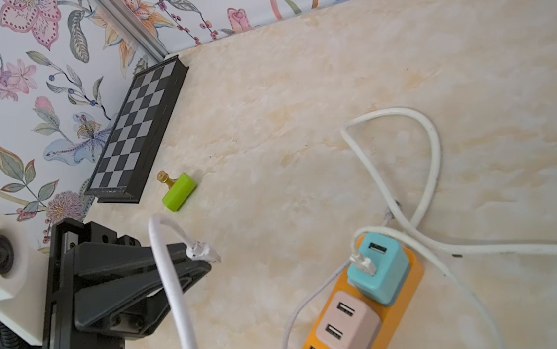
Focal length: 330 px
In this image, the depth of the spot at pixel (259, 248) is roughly 42 cm.
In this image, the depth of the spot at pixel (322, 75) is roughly 51 cm.
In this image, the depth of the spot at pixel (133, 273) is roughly 18 cm.
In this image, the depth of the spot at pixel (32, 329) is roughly 15 cm.
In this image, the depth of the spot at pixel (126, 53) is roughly 80 cm.
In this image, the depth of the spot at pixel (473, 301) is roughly 30 cm.
